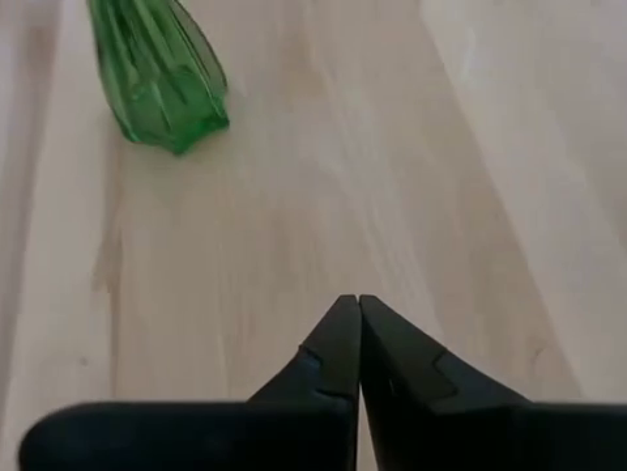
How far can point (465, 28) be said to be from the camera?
0.841ft

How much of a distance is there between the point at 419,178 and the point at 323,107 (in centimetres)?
6.8

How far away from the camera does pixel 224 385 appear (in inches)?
6.87

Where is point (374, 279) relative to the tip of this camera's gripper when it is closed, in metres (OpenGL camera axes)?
(0.015, -0.001, -0.082)

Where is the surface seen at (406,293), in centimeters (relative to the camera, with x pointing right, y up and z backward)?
(4.2, -2.6, -18.7)

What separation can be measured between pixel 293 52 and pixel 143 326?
0.18 meters

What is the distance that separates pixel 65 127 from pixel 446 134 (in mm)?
210

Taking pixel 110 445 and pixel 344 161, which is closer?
pixel 110 445

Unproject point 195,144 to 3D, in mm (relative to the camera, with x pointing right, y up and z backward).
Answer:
(-63, 49, -227)

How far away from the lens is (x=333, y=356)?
0.230 feet

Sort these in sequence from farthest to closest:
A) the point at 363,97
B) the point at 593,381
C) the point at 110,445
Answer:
the point at 363,97 → the point at 593,381 → the point at 110,445

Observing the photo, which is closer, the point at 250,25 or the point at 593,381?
the point at 593,381

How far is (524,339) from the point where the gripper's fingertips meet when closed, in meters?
0.11

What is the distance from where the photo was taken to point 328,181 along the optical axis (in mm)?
214

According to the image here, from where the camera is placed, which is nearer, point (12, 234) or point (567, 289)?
point (567, 289)

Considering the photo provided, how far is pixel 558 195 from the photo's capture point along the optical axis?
20.5 cm

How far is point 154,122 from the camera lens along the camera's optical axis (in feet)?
0.70

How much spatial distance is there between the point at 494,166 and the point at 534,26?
0.11 m

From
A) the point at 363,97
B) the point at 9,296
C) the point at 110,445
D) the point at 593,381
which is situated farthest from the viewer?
the point at 363,97

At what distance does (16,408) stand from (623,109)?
1.083 feet

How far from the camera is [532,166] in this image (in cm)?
21.3

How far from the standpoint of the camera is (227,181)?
0.22m

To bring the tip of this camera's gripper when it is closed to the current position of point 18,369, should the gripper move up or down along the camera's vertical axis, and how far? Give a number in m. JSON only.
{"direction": "down", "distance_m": 0.039}

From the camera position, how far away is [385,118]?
22.9 centimetres

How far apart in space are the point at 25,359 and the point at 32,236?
60 mm

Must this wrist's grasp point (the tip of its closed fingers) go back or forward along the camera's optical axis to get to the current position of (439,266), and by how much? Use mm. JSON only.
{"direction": "forward", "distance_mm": 83}

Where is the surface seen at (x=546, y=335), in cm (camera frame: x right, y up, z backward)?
(10.0, -4.3, -17.6)
